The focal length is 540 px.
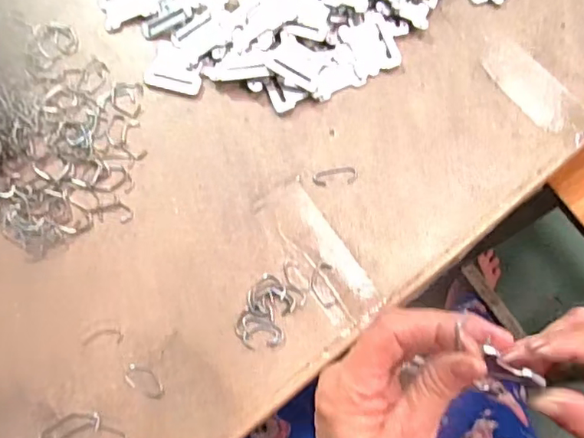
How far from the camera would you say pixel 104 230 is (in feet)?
1.508

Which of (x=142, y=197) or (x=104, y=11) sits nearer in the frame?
(x=142, y=197)

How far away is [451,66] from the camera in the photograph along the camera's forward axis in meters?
0.478

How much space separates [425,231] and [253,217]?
144 millimetres

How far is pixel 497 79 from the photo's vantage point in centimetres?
47.3

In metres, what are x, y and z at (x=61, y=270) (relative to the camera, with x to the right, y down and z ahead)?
(-0.183, 0.040, 0.453)

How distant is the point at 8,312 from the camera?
0.446 metres

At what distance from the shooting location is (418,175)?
45.3 cm

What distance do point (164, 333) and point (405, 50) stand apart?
0.324m

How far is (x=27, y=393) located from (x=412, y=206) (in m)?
0.329

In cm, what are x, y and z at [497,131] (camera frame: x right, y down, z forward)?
(18.3, -7.8, 45.9)

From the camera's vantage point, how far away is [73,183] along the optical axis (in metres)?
0.467

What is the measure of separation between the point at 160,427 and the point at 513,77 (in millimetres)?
418

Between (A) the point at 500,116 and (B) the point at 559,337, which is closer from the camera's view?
(B) the point at 559,337

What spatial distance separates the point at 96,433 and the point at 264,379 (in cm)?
12.6

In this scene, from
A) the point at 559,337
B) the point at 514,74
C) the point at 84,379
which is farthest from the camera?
the point at 514,74

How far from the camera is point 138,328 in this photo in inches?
17.17

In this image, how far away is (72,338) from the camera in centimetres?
43.7

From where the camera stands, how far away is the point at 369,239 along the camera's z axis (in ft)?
1.451

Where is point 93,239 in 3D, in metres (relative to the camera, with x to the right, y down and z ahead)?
(-0.161, 0.015, 0.458)

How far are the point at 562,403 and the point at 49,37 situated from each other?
50.7 centimetres

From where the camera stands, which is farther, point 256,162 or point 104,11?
point 104,11

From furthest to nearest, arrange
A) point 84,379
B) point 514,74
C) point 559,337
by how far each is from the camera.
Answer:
point 514,74, point 84,379, point 559,337
